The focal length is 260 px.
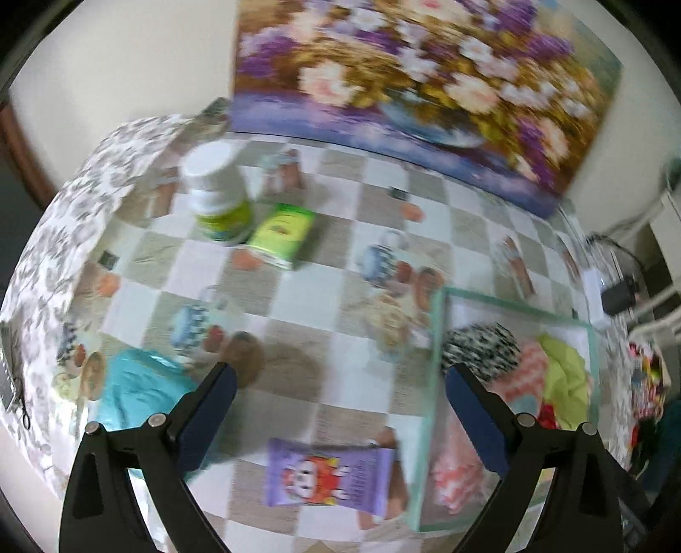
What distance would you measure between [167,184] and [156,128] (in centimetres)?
23.5

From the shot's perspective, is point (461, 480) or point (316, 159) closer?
point (461, 480)

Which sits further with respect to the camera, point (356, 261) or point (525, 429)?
point (356, 261)

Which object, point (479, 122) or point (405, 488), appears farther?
point (479, 122)

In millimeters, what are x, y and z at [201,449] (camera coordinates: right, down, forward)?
(-48, 55, 70)

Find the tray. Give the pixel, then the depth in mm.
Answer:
(438,333), 217 mm

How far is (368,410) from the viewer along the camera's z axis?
0.212m

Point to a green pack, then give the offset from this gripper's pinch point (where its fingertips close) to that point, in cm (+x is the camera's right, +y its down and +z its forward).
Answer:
(281, 232), offset (-5.6, -9.4, 11.7)

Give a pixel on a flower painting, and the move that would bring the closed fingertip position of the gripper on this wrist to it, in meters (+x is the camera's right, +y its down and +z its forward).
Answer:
(417, 77), offset (0.106, -0.325, 0.121)

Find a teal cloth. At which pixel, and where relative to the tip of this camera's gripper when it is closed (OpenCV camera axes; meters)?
(136, 391), offset (-0.121, 0.025, -0.018)

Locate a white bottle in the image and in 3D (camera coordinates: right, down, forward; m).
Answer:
[217,192], at (-0.102, -0.085, 0.191)

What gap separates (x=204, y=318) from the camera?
226 millimetres

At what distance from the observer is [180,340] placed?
21.3 cm

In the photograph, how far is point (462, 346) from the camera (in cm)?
21.9

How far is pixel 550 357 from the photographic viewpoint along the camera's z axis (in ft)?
0.778

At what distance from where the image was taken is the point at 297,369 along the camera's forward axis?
220mm

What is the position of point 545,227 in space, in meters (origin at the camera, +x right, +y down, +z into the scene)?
(0.378, -0.120, 0.360)

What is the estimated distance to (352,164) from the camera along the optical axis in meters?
0.337

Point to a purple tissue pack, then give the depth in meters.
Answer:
[328, 472], 0.170 meters

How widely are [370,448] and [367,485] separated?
36 mm

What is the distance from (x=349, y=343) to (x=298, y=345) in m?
0.046

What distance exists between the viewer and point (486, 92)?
0.241 meters

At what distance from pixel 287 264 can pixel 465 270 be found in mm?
203
